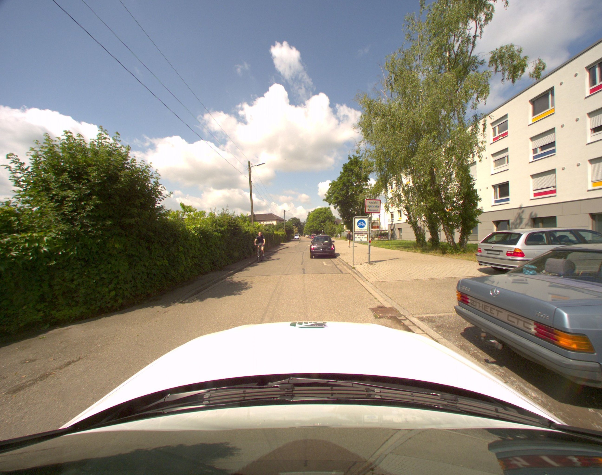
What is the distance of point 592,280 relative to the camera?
2353 mm

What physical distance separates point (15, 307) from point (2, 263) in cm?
83

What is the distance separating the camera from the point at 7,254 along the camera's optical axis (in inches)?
144

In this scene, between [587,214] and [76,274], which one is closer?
[76,274]

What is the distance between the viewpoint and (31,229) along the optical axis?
409cm

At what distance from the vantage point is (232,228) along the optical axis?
40.4ft

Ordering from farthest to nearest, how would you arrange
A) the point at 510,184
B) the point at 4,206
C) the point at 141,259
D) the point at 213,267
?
the point at 510,184 → the point at 213,267 → the point at 141,259 → the point at 4,206

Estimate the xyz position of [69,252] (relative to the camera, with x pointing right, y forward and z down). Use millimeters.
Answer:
(-4413, 4207, 302)

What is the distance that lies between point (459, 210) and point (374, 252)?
5367 millimetres

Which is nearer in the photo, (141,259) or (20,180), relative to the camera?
(20,180)

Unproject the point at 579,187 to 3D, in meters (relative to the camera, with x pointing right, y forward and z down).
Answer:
(17.23, 14.14, -2.99)

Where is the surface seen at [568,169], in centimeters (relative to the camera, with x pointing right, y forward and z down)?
(1722, 1475, -432)

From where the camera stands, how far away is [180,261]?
7275 mm

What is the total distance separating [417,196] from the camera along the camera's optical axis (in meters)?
12.2

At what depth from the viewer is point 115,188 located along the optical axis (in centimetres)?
458

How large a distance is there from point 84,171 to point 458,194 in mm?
13019

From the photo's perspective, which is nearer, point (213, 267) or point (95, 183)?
point (95, 183)

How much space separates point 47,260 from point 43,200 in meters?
1.07

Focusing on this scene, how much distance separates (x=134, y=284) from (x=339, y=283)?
17.3ft

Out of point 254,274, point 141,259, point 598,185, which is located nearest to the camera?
point 141,259

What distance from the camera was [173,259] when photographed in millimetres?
7135

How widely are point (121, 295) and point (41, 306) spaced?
1128 millimetres

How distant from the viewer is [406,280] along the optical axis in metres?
6.91
